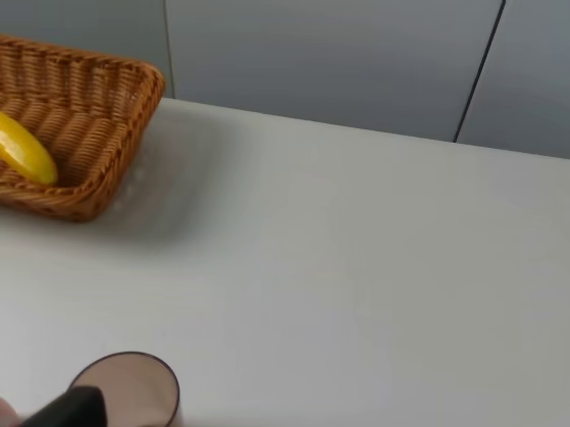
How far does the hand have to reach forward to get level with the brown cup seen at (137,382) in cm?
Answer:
26.2 cm in the pointing direction.
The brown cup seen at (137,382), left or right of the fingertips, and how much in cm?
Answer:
Just about 12.5 cm to the left.
